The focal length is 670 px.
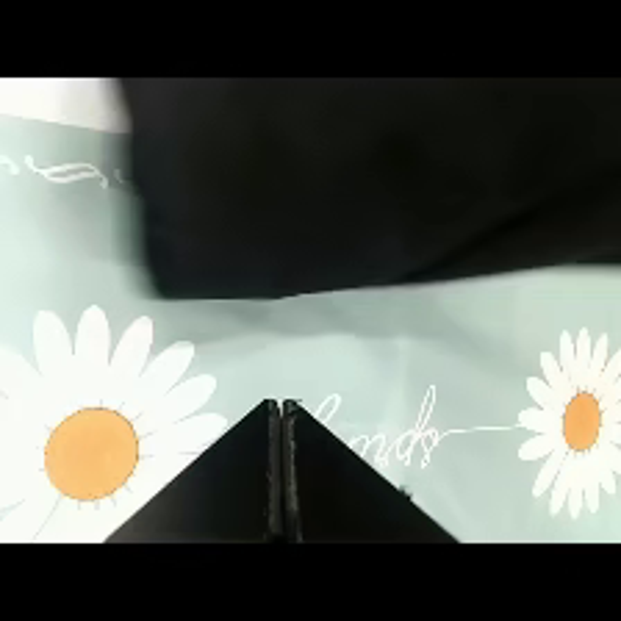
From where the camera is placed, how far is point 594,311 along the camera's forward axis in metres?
0.434

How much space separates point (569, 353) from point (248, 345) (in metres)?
0.228

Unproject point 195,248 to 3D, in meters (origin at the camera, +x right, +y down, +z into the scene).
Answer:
(-0.041, -0.032, 0.294)

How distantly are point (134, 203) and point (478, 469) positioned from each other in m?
0.245

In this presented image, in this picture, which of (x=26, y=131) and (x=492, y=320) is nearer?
(x=26, y=131)

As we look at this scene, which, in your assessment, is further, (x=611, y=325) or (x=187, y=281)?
(x=611, y=325)

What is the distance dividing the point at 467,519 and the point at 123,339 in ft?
0.742

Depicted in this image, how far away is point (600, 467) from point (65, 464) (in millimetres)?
345

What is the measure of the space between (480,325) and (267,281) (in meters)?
0.142

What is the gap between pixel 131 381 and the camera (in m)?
0.281

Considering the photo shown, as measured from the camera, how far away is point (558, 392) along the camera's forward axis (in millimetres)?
419

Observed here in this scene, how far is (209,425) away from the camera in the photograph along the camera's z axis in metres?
0.299

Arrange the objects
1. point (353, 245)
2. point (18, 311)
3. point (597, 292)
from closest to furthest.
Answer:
point (18, 311), point (353, 245), point (597, 292)

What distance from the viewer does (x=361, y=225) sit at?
0.338m

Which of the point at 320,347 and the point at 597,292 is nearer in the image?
the point at 320,347

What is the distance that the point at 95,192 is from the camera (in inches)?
10.69

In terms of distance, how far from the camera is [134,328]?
0.281m

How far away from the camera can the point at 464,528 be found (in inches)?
14.98

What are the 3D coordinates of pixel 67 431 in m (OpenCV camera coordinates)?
(-0.089, 0.044, 0.268)

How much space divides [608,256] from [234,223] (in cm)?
27.2

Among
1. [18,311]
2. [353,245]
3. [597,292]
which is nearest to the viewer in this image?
[18,311]

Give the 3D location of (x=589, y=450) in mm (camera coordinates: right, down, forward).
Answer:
(196, 85, 435)

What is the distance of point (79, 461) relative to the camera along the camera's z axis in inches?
10.62
